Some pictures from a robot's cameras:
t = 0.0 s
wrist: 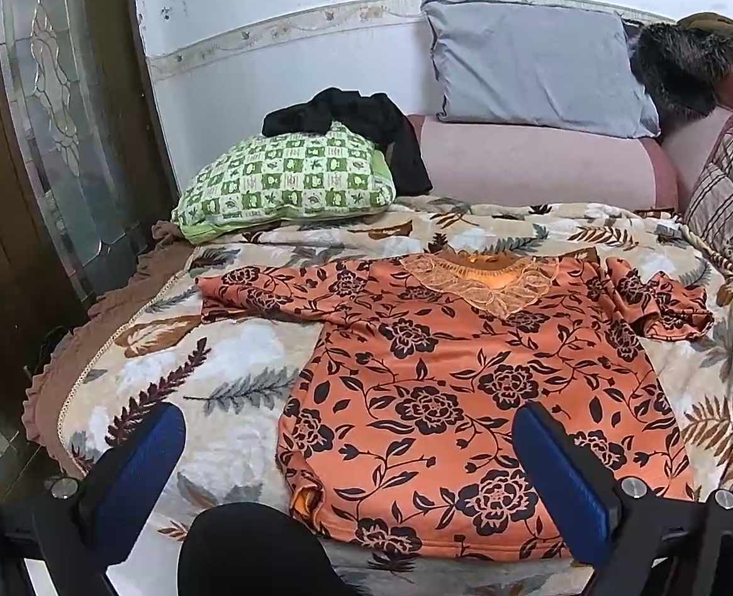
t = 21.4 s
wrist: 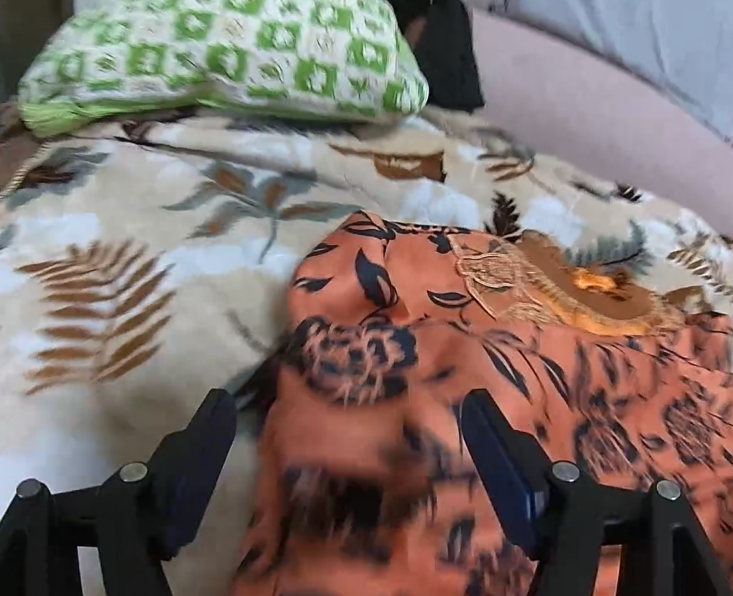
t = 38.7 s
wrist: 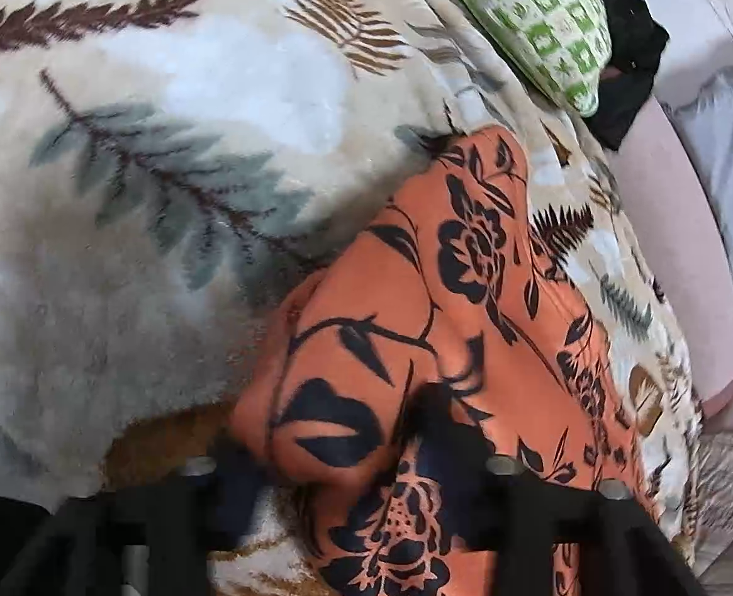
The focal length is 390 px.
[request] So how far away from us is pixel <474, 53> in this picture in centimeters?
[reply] approx. 38.2cm
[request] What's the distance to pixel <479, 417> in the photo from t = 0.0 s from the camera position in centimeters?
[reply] approx. 41.5cm
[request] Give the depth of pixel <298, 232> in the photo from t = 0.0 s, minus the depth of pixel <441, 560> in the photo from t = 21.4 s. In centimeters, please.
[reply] 69.8cm
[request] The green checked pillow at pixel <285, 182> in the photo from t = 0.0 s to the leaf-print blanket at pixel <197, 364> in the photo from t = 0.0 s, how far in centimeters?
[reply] approx. 46.4cm
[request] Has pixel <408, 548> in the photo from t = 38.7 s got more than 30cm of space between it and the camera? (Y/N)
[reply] N
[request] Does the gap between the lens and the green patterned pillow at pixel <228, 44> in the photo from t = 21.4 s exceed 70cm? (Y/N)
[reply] N
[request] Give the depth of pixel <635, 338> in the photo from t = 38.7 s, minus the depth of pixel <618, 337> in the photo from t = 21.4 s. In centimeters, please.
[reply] 18.7cm
